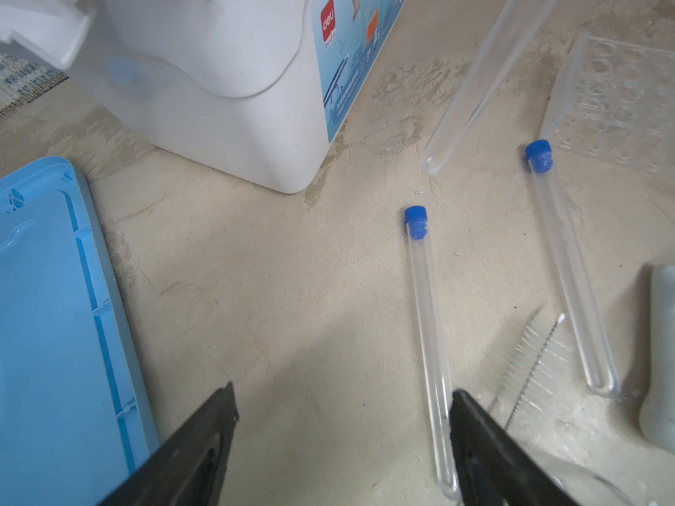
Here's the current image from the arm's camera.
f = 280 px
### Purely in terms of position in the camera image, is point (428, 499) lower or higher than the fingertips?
Lower

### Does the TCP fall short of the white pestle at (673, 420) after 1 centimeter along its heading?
Yes

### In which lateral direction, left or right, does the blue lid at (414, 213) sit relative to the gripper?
Right

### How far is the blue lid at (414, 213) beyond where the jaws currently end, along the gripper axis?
12.8 centimeters

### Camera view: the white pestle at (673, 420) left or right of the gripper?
Right

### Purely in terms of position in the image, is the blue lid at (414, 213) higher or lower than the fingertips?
Higher

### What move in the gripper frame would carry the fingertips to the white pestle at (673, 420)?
16.2 centimeters to the right; 4.5 centimeters down; 2.4 centimeters forward

